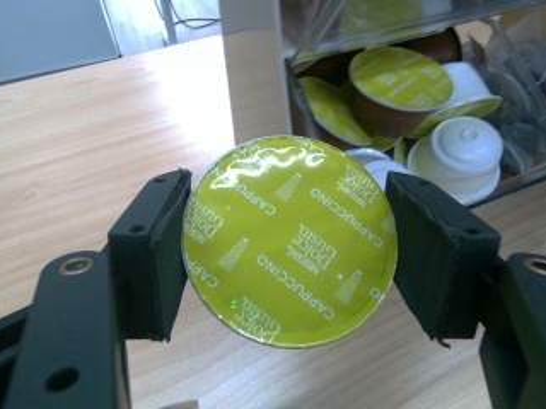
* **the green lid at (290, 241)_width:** 48 millimetres
